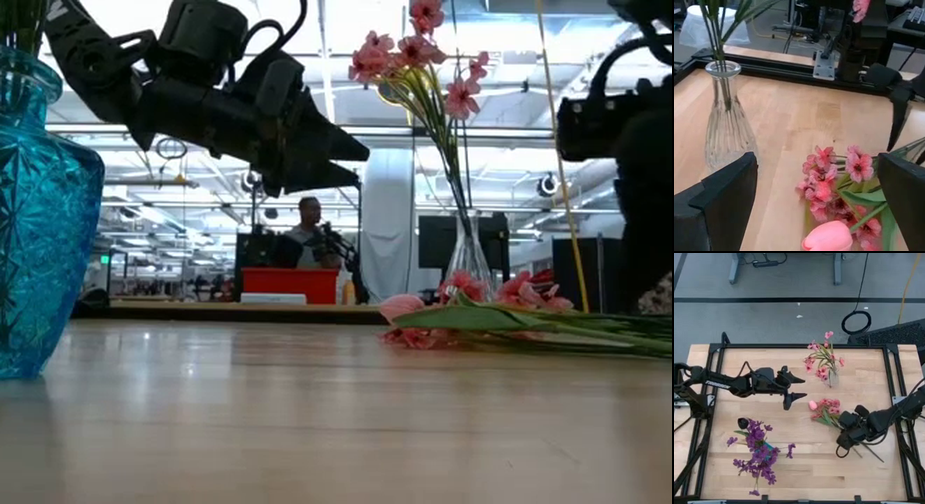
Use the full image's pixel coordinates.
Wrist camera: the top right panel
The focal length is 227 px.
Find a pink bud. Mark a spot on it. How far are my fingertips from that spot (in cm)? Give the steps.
Where the fingertips would meet: pixel (818, 167), depth ≈ 11.0 cm
Pink bud: pixel (827, 236), depth ≈ 21.1 cm
Forward = object depth − fingertip depth = 21.1 − 11.0 = 10.1 cm
Right of the fingertips ≈ 1.8 cm
Down from the fingertips ≈ 8.3 cm
Straight-line distance = √(forward² + right² + down²) = √(10.1² + 1.8² + 8.3²) = 13.2 cm
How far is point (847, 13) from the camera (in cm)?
45.1
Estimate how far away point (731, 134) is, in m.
0.258
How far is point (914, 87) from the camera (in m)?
0.270
